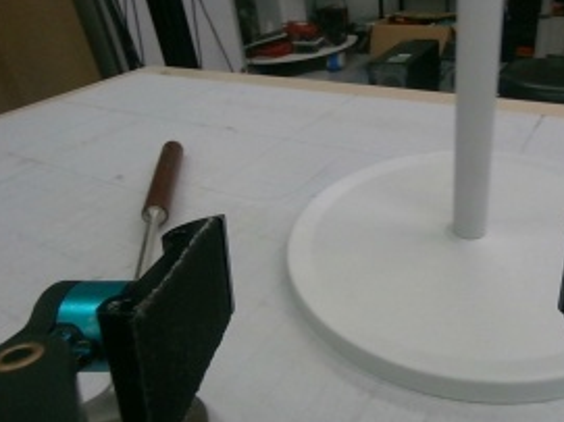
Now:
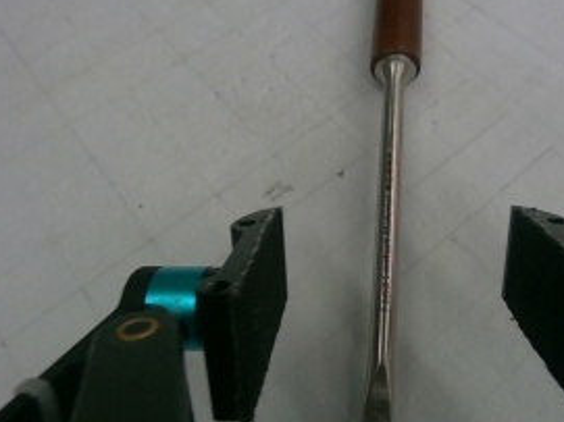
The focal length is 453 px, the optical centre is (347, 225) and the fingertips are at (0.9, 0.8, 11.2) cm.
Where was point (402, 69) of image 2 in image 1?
[157, 213]
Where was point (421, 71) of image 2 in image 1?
[170, 216]
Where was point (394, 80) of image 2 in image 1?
[154, 221]
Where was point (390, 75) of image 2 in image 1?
[150, 216]
